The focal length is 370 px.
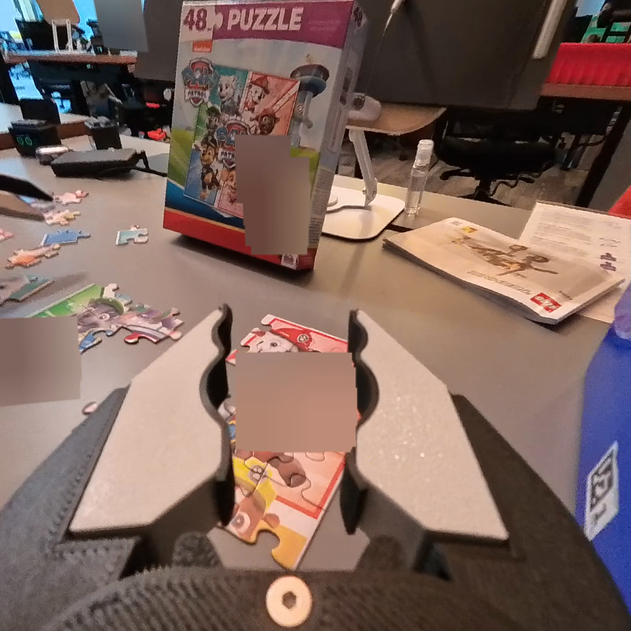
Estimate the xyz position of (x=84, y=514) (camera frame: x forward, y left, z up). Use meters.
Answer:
(0.059, 0.040, -0.034)

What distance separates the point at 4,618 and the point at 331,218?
1.592 feet

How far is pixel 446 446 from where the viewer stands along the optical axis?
0.254 feet

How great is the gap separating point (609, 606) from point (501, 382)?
0.765 feet

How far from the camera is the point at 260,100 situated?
1.145 ft

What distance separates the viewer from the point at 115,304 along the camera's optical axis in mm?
321

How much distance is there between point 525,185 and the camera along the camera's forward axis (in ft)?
10.062

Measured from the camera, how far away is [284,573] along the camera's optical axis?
0.050m

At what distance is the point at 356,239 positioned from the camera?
1.479ft

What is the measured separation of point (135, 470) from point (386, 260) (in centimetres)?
37.6

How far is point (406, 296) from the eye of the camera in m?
0.357

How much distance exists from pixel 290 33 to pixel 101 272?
0.904ft

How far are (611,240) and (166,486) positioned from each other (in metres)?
0.576

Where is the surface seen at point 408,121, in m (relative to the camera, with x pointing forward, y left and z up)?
(0.362, -0.083, 0.175)

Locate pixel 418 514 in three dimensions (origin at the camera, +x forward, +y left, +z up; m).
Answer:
(0.063, -0.018, -0.035)

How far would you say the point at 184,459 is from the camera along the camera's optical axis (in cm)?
7.1

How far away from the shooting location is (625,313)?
0.229 metres

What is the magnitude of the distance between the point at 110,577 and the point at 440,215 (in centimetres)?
54.7
